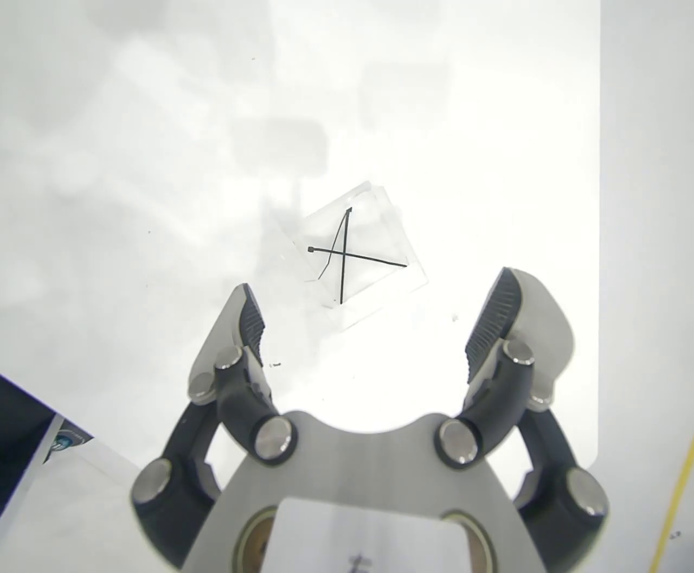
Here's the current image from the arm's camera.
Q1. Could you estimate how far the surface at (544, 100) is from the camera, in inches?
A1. Approximately 8.2 inches.

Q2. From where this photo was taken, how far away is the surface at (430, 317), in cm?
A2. Approximately 27.4 centimetres.

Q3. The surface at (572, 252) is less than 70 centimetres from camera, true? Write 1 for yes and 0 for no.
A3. 1

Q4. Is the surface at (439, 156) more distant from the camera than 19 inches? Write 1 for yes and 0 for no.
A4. 0

